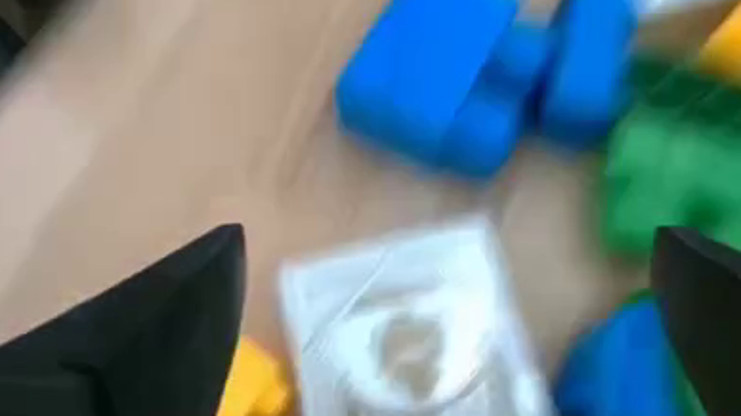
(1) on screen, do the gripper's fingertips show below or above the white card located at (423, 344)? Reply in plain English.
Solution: In the frame, the gripper's fingertips are above the white card located at (423, 344).
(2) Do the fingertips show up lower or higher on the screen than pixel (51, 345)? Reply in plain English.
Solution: In the camera image, the fingertips appear higher than pixel (51, 345).
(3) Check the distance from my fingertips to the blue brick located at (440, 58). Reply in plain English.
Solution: The separation between the fingertips and the blue brick located at (440, 58) measures 9.6 centimeters.
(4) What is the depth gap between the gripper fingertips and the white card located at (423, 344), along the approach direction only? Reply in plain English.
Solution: The gripper's remaining advance to be level with the white card located at (423, 344) is 5.2 centimeters.
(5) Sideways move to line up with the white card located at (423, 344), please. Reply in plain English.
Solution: The horizontal offset in the image from the tool tip to the white card located at (423, 344) is 0.3 centimeters left.
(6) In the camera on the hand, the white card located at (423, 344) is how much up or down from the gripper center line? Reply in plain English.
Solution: According to the wrist camera, the white card located at (423, 344) sits relative to the claw's center line at 6.2 centimeters down.
